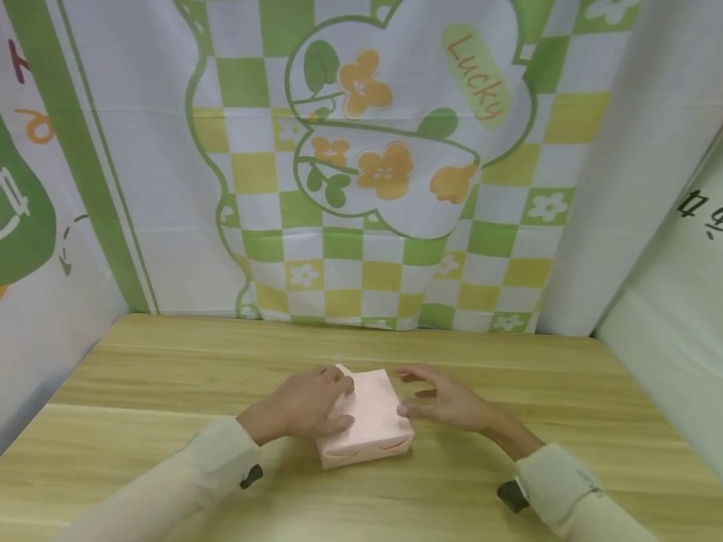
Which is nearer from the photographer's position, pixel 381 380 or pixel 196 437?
pixel 196 437

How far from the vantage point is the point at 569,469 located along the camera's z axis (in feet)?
1.277

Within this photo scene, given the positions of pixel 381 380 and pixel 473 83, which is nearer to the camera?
pixel 473 83

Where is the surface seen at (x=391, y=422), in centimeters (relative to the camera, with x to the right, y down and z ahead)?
(4.1, 23.0, 50.5)

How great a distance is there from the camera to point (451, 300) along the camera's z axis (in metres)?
0.749

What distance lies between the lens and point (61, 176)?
589mm

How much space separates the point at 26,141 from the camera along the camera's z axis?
20.99 inches

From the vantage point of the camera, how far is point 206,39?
467mm

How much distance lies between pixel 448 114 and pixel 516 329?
0.502m

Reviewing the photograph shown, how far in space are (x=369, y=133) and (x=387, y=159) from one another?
0.049m

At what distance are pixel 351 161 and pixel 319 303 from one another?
312mm

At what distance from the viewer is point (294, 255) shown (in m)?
0.661

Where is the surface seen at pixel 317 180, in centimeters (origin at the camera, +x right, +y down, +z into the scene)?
(-7.3, -16.6, 59.8)

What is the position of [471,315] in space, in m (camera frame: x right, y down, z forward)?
(0.222, 0.100, 0.761)

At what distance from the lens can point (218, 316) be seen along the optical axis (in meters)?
0.767

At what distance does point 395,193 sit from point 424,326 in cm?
34.9

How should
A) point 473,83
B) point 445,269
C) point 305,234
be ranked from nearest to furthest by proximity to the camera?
point 473,83
point 305,234
point 445,269

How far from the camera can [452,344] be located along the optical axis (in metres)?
0.729

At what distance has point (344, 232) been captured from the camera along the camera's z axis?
0.644 meters

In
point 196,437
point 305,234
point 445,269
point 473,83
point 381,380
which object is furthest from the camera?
point 445,269

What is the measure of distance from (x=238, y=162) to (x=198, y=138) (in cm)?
6.7

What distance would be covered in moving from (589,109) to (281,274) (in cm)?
54.5
